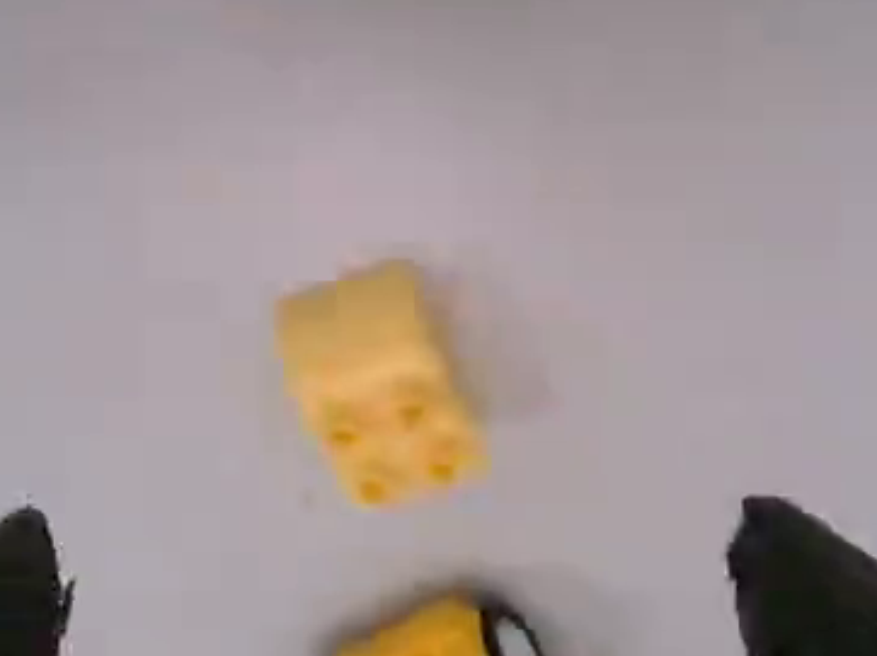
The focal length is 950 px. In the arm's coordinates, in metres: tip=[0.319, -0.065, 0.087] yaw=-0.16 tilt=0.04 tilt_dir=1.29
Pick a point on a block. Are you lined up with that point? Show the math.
Block: pixel (381, 386)
Going straight down, the gripper lands at: (396, 156)
Gap right in the picture ≈ -0.003 m
Gap up in the picture ≈ -0.045 m
Picture right, in the arm's axes = (cos(yaw), sin(yaw)) = (cos(-0.16), sin(-0.16)) = (0.987, -0.159)
Picture up, in the arm's axes = (-sin(yaw), cos(yaw)) = (0.159, 0.987)
Move = gap right · picture right + gap up · picture up = -0.003 · (0.987, -0.159) + (-0.045) · (0.159, 0.987) = (-0.010, -0.044) m
New position = tip + move = (0.319, -0.065) + (-0.010, -0.044) = (0.309, -0.109) m
Distance to move = √((-0.010)² + (-0.044)²) = 0.045 m
Lined up (within 0.02 m)? 0.045 ≥ 0.02, so no
